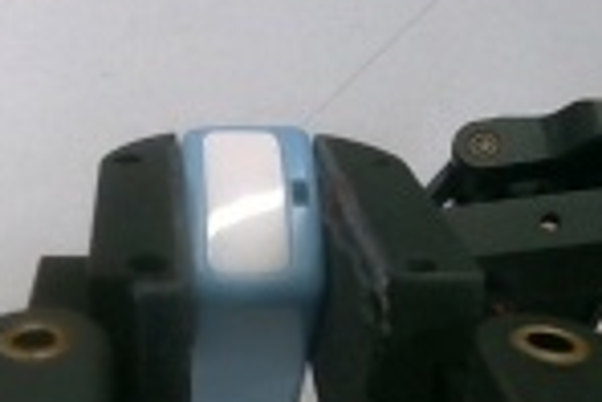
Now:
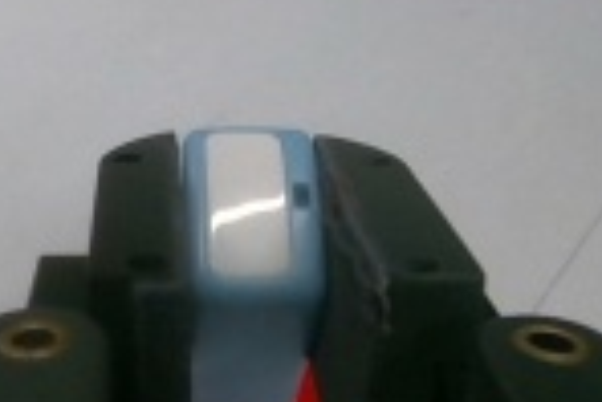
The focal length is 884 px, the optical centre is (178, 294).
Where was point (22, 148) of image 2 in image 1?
out of view
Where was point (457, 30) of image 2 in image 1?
[95, 89]
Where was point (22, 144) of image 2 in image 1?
out of view
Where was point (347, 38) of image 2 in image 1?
out of view
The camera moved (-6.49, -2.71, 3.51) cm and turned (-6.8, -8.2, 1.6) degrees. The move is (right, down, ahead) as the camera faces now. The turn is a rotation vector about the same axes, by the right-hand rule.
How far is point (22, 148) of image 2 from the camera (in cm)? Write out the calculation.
Match in image 1: out of view, so can't triangulate
Depth by eye ≈ 21.0 cm
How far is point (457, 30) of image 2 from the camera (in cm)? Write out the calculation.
Match in image 1: (95, 89)
Lens distortion: small
Without the rotation = (95, 89) rotated by (6.8, 8.2, -1.6) degrees = (214, -24)
Disparity in x = 214 - 457 = -243 px
Pixels from centre = 214 - 178 = 36 px
Depth = (focal length * move right - pixels from centre * move ahead) / disparity = (884 * (-6.49) - 36 * 3.51) / (-243) = (-5737.16 - 126.36) / (-243) = -5863.52 / (-243) = 24.1 cm
